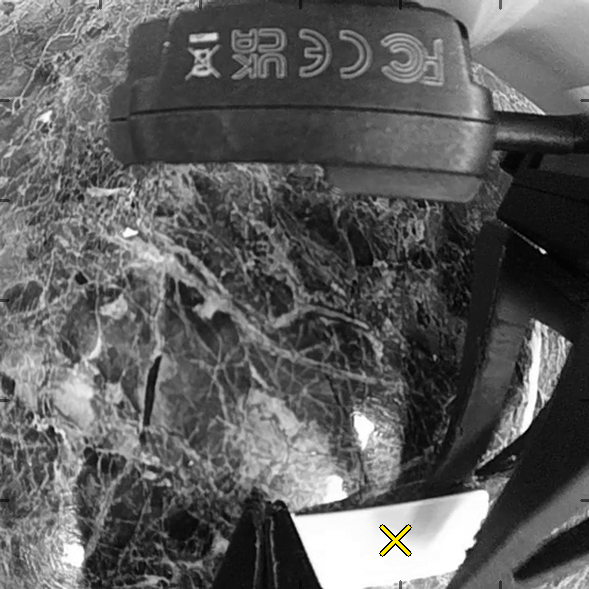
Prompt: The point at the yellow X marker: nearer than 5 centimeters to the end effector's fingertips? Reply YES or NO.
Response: YES.

